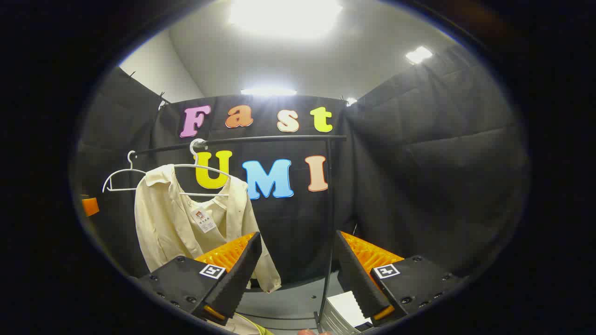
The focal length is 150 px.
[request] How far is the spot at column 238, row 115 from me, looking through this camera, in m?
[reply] 1.036 m
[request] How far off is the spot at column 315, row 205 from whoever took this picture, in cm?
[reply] 108.5 cm
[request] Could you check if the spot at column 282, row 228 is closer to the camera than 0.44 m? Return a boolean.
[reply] false
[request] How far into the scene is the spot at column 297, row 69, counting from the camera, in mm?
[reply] 1869 mm
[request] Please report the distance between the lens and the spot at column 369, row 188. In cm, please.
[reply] 87.7 cm
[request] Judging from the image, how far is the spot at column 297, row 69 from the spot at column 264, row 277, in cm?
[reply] 275.9 cm
